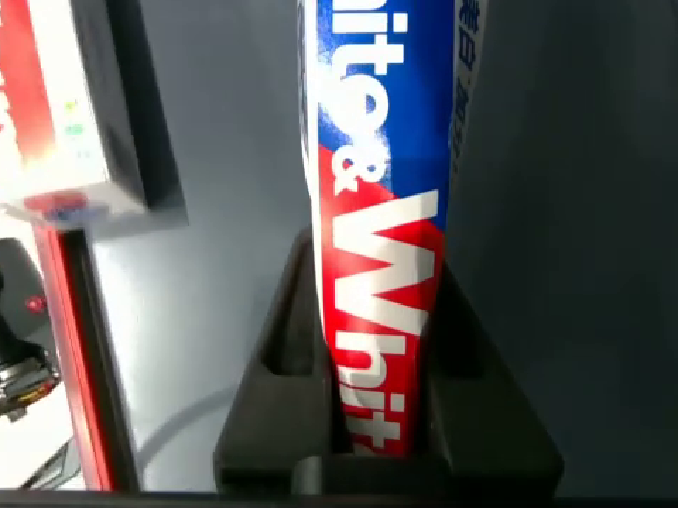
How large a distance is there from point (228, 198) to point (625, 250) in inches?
7.17

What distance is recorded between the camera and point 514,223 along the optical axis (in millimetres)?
211

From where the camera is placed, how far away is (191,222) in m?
0.181

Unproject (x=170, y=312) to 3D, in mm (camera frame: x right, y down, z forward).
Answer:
(-65, 22, 175)

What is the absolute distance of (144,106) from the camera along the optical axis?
0.186 meters

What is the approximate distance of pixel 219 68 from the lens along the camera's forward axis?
195 mm

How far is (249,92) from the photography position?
19.6cm

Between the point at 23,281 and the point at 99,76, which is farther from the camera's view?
the point at 23,281

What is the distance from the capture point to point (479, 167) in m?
0.212

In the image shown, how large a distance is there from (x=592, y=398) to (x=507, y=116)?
0.132m

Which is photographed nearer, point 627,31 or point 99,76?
point 99,76

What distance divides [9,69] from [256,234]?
0.095 m

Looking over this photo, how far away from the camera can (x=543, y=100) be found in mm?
226

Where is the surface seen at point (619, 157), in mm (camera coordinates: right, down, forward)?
(134, -46, 229)

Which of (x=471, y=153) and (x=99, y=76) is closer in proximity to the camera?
(x=99, y=76)

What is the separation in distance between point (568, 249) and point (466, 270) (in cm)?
5.2

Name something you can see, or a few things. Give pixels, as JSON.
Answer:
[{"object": "toothpaste box", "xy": [377, 184]}]

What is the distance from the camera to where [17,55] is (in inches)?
5.40
